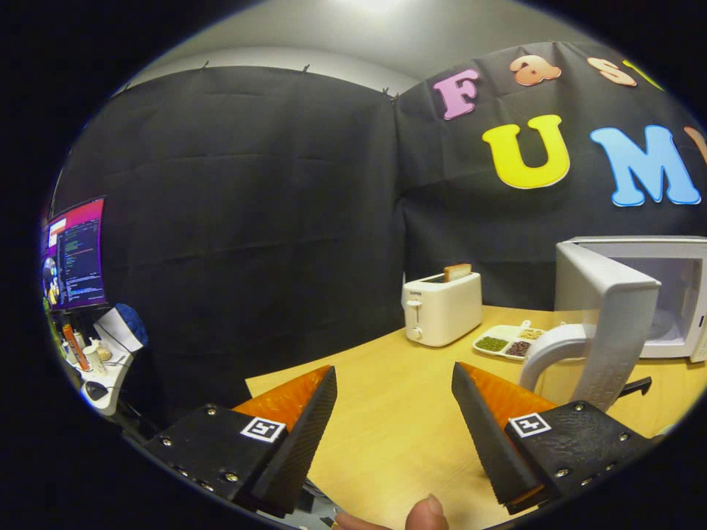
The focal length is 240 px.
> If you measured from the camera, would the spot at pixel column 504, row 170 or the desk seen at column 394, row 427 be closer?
In this photo, of the spot at pixel column 504, row 170 and the desk seen at column 394, row 427, the one closer to the camera is the desk seen at column 394, row 427.
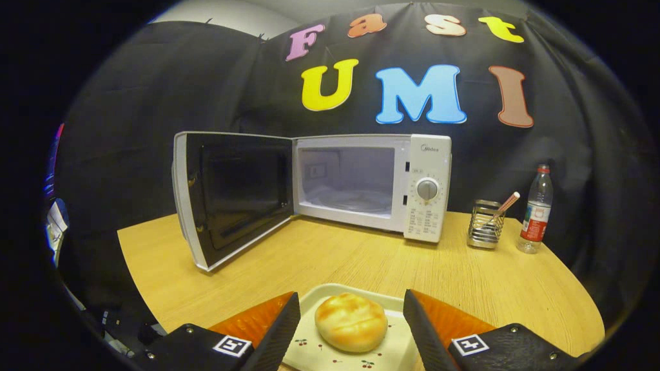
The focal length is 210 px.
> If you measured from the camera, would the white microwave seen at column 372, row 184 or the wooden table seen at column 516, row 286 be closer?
In this photo, of the white microwave seen at column 372, row 184 and the wooden table seen at column 516, row 286, the one closer to the camera is the wooden table.
